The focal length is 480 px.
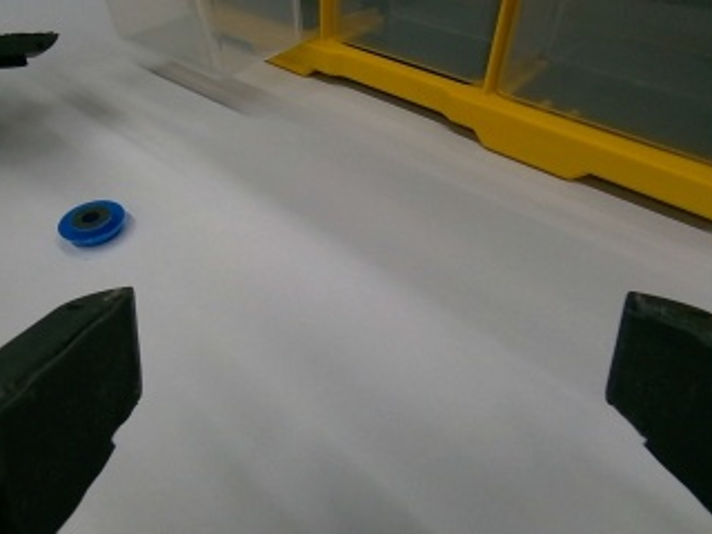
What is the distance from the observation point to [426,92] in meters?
0.284

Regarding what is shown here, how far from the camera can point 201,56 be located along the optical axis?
27.8 centimetres

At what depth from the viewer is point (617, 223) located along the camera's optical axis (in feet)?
0.755

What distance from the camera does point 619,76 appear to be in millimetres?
225

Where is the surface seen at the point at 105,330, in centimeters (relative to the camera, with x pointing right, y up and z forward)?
(-4.0, -1.0, 7.4)

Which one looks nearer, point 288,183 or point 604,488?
point 604,488

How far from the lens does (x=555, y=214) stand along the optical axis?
0.234 meters

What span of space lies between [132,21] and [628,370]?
34.7 cm

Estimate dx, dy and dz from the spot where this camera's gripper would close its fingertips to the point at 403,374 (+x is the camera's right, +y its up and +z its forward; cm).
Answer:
(1.5, -2.9, 5.7)

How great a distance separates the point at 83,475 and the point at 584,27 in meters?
0.252

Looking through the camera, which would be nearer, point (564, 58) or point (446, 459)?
point (446, 459)

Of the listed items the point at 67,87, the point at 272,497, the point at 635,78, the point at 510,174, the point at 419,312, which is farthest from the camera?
the point at 67,87

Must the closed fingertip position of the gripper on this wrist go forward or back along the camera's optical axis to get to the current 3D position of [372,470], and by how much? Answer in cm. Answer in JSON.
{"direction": "forward", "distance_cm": 3.3}

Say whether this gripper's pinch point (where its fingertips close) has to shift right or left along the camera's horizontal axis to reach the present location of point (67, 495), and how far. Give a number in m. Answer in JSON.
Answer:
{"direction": "left", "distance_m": 0.042}

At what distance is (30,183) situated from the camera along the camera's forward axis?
0.241m

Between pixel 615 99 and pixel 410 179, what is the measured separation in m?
0.100

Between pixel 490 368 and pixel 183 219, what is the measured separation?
0.151 meters

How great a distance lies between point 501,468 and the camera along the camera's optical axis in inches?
5.81

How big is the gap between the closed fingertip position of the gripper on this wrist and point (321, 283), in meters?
0.087

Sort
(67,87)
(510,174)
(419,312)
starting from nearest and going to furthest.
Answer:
(419,312)
(510,174)
(67,87)

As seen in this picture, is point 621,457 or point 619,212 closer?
point 621,457

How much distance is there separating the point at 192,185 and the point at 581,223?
0.189 m

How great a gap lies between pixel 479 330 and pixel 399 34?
191mm

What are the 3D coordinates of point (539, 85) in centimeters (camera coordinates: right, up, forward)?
(9.2, 9.1, 24.9)

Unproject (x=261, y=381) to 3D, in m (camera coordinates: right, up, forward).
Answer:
(-0.033, -0.040, 0.165)

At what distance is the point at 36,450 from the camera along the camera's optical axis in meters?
0.058

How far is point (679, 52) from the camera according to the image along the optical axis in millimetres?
207
